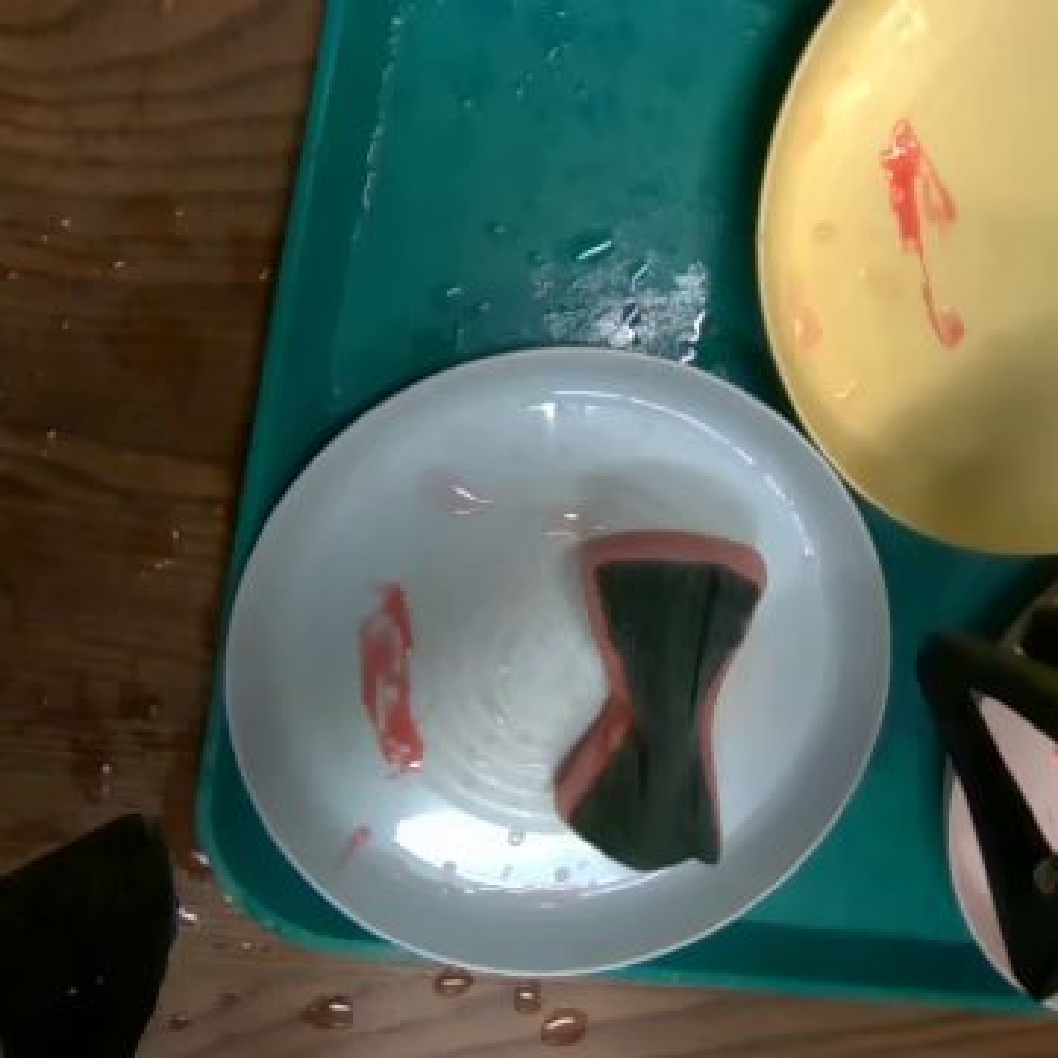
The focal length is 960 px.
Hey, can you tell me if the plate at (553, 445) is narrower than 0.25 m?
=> yes
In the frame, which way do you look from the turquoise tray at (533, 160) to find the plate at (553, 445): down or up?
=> down
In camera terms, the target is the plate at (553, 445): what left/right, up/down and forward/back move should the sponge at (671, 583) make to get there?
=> left 0.032 m, then up 0.038 m, then forward 0.010 m
